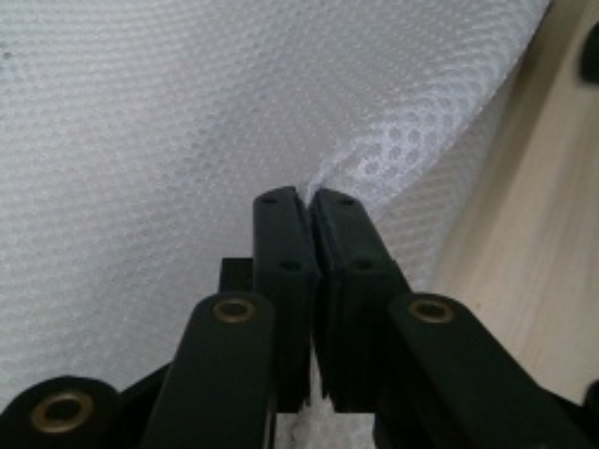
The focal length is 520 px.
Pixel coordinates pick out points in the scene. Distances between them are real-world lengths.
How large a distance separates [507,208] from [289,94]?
0.265 ft

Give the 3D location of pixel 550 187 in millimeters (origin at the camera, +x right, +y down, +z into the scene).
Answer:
(84, -12, 180)

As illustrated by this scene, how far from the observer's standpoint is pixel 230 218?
0.148m

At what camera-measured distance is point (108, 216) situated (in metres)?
0.152

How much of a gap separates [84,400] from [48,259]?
0.325 feet

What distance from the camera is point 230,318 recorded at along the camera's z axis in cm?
7.2

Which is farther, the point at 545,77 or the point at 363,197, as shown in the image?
the point at 545,77

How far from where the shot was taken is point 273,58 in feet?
0.558

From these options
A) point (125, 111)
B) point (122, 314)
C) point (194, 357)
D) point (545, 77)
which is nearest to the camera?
point (194, 357)

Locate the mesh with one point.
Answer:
(120, 161)

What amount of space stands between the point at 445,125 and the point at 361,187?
23 millimetres

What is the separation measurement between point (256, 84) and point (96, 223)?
0.219 feet

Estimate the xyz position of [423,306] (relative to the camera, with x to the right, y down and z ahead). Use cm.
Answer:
(1.8, 1.2, 7.7)

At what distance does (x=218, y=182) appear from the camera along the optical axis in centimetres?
15.6

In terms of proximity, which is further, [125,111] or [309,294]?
[125,111]

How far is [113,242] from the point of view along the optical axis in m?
0.149

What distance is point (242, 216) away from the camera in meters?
0.147

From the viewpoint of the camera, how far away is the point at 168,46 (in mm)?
174
